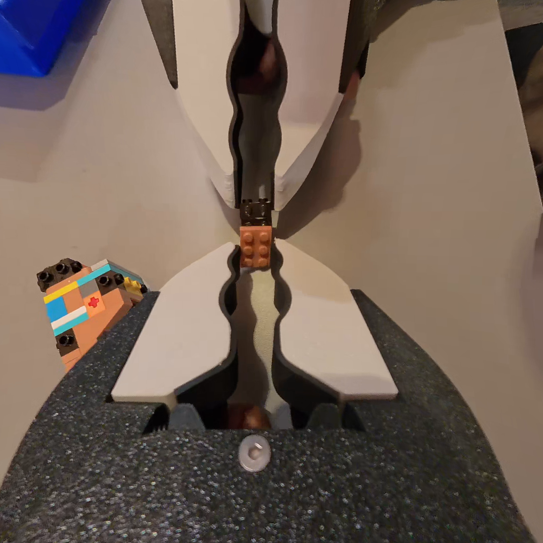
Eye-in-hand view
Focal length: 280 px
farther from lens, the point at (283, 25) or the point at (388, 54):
The point at (388, 54).
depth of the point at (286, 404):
13.8 centimetres.
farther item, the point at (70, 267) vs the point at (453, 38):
The point at (453, 38).
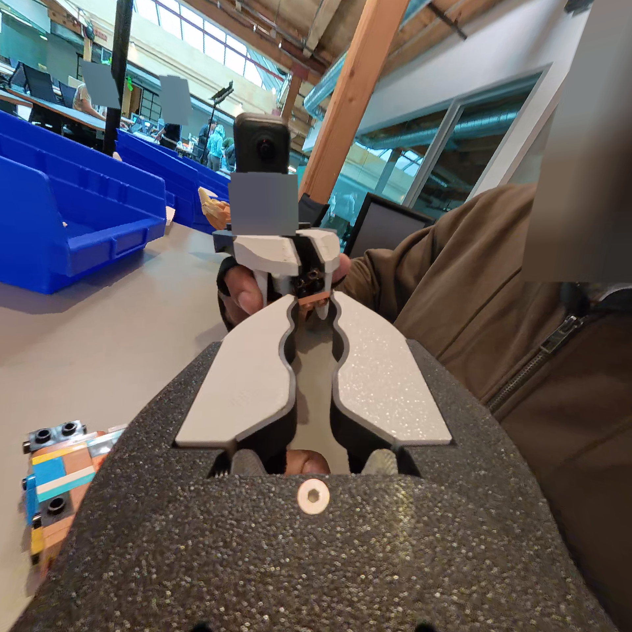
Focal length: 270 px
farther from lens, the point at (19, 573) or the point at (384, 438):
The point at (19, 573).
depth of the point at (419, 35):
343.5 centimetres.
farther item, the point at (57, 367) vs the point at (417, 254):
The point at (417, 254).
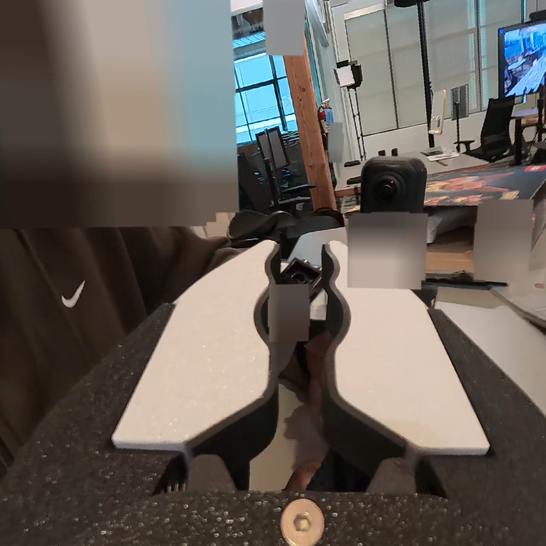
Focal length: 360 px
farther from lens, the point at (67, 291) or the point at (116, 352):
The point at (67, 291).
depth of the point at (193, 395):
7.3 centimetres.
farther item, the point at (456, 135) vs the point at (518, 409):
The point at (456, 135).
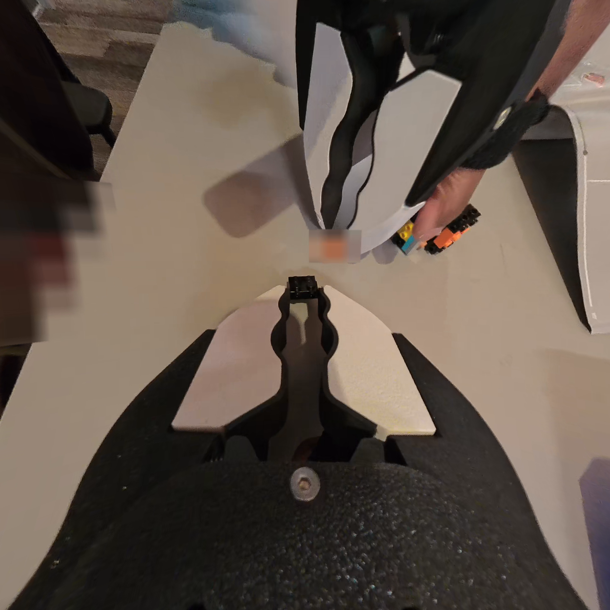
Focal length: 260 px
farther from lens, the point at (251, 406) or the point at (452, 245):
The point at (452, 245).
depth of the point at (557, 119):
20.1 centimetres.
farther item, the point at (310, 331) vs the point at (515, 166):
The point at (515, 166).
